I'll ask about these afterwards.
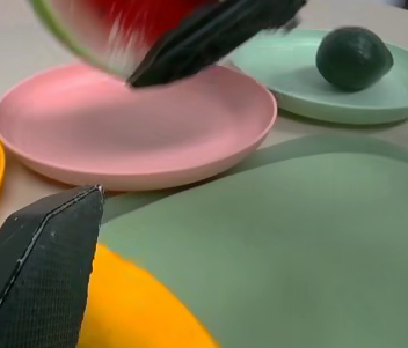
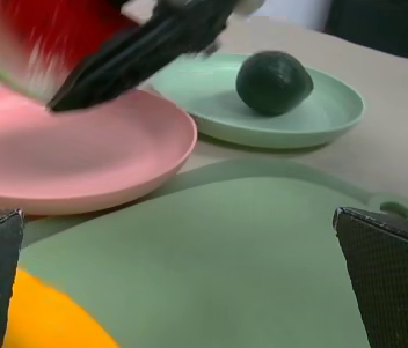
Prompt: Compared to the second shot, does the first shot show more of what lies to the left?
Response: yes

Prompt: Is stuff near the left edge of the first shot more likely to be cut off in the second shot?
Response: yes

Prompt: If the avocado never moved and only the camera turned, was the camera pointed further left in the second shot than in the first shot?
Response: no

